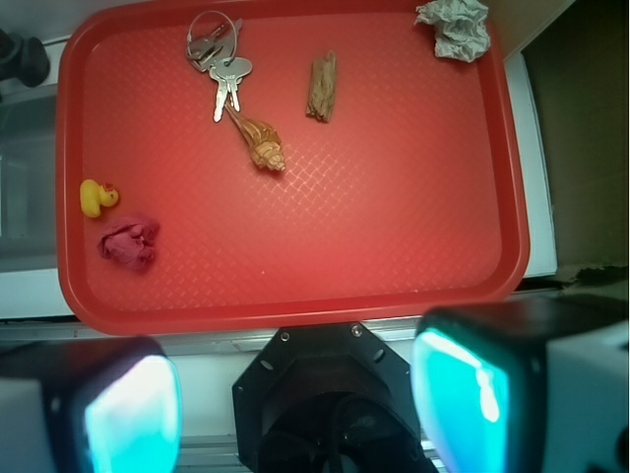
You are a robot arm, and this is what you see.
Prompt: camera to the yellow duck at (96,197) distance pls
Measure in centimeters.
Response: 26.8 cm.

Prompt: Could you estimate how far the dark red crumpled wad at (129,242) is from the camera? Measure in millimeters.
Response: 270 mm.

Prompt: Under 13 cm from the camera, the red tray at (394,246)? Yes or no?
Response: No.

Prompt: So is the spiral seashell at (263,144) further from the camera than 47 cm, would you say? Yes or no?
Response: No.

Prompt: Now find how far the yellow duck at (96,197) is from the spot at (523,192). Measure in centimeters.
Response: 36.4 cm.

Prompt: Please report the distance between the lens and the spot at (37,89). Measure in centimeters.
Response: 29.5 cm.

